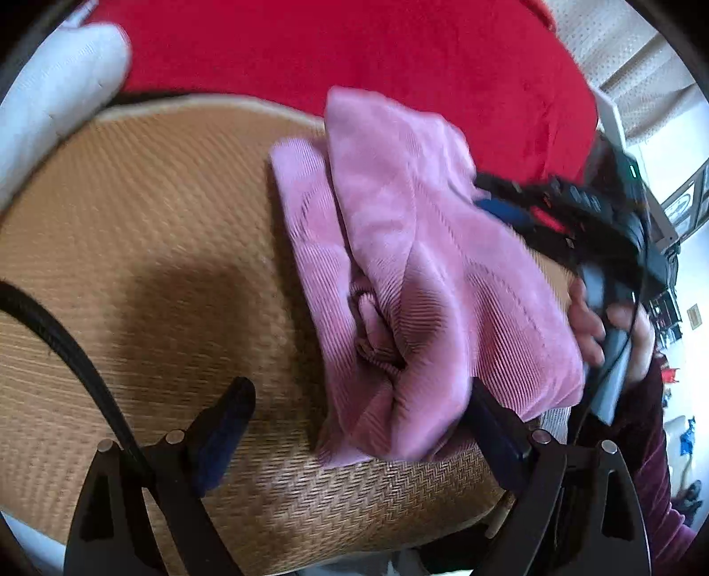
- For the log: distance between the woven straw mat seen at (155,247) and pixel (451,463)? Use a full sentence.
- In the real scene, the woven straw mat seen at (155,247) and pixel (451,463) are separated by 22.8 cm, point to point.
- Calculate the distance from pixel (416,323) to pixel (422,456). Tell me briefly.
- The Euclidean distance from pixel (416,323) to pixel (422,456) measures 5.0 cm.
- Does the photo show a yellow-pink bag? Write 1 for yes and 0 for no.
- 0
- How far would I have to move to get from pixel (188,293) to pixel (201,239) in a straight line? Tell me briefly.
- Pixel (188,293) and pixel (201,239) sit about 3.6 cm from each other.
